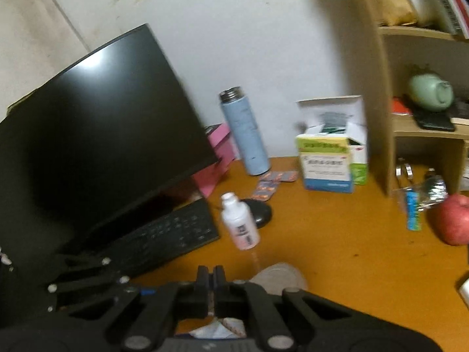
If a cloth is pulled across the picture starting from the right edge, which gets covered first: the monitor or the blue flask?
A: the monitor
B: the blue flask
B
After swapping the mouse with the monitor, is the mouse on the left or right side of the monitor, as seen by the camera?
A: right
B: left
B
Reading the photo row by row from the bottom, which of the mouse or the blue flask would you reach first?
A: the blue flask
B: the mouse
B
